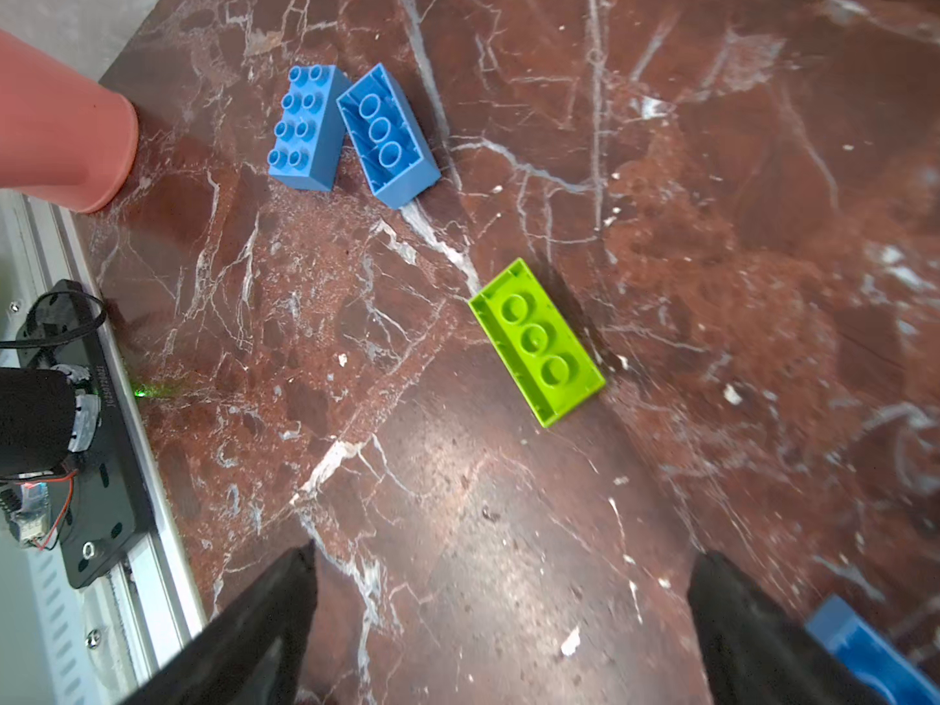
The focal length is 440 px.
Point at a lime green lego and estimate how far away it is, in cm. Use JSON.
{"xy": [544, 358], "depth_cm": 19.3}
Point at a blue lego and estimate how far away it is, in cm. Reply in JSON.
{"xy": [390, 142], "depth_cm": 22.4}
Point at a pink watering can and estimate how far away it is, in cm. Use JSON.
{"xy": [1, 118], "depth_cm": 26.6}
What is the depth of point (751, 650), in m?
0.07
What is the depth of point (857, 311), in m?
0.16
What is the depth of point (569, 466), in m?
0.19
